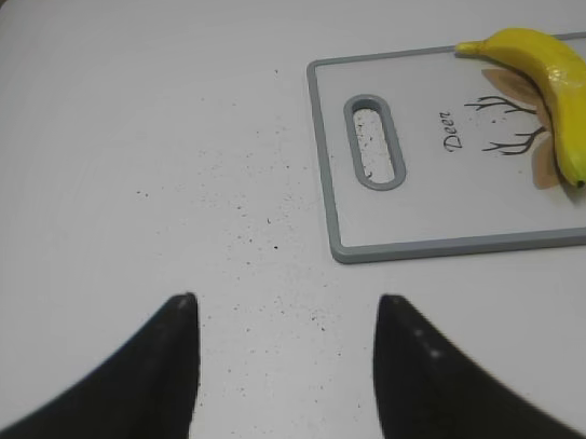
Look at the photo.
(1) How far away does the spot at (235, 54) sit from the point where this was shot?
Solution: 533 mm
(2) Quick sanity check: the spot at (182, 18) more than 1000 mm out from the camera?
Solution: no
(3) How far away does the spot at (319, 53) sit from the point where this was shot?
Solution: 525 mm
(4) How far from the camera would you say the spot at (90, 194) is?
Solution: 436 mm
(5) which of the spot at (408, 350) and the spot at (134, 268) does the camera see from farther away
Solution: the spot at (134, 268)
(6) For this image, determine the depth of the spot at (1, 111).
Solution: 503 mm
